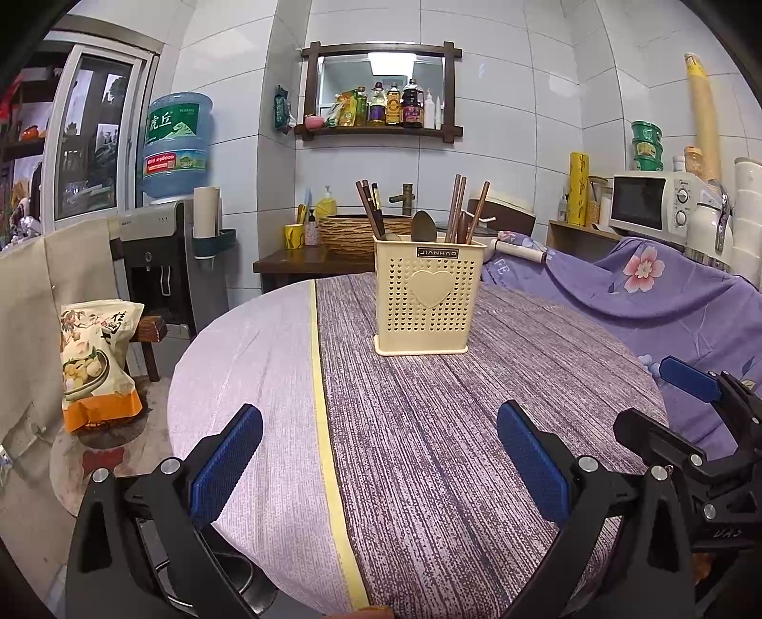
> Give me the width of the raised heart, please. Answer in inches. Answer in a sentence.
The width across the raised heart works out to 2.3 inches.
> Tell me the distance between the camera and the dark spoon bowl. Answer in inches. Answer in a sentence.
In camera coordinates, the dark spoon bowl has a depth of 15.3 inches.
